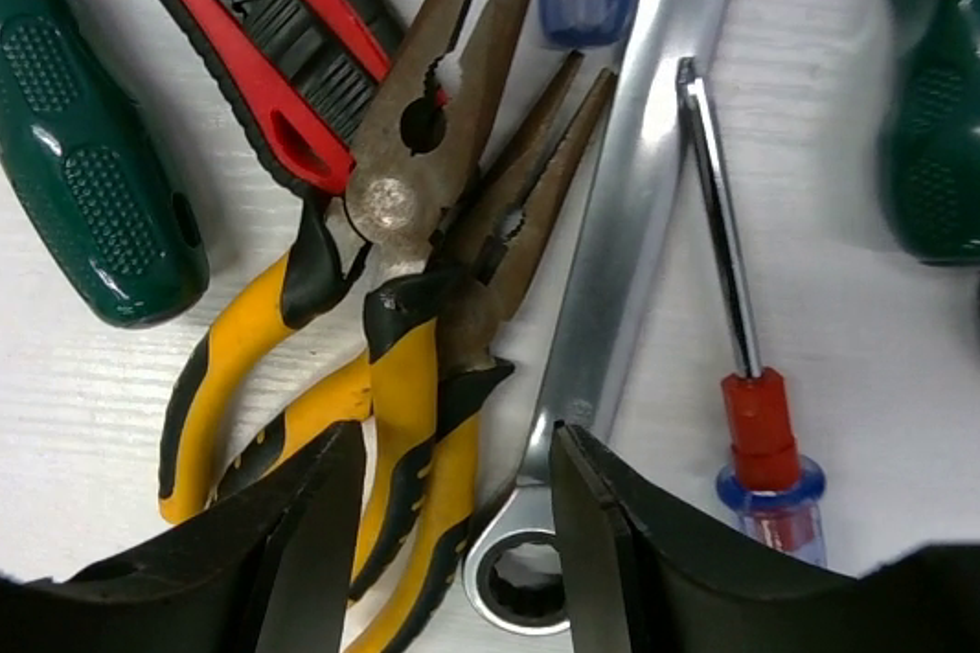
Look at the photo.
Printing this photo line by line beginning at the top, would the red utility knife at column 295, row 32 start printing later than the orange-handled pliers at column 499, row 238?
No.
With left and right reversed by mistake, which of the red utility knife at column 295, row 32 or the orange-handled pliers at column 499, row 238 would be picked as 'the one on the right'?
The red utility knife.
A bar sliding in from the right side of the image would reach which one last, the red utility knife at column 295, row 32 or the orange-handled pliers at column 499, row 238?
The red utility knife.
